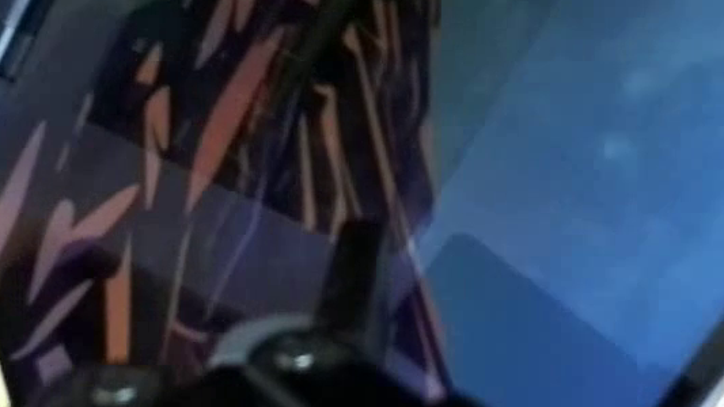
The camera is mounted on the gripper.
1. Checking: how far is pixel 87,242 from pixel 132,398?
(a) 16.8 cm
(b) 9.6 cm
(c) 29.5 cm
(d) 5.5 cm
a
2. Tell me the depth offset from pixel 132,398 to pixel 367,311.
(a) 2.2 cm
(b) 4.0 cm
a
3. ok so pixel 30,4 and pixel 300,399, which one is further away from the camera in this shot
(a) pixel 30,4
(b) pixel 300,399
a
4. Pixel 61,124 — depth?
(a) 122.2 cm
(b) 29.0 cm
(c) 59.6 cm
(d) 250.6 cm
b
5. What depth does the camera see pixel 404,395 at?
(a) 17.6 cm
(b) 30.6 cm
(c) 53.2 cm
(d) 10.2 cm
d
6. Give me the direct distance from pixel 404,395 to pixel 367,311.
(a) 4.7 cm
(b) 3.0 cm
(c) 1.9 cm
b
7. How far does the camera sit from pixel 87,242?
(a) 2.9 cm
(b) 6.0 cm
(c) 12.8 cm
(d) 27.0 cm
d
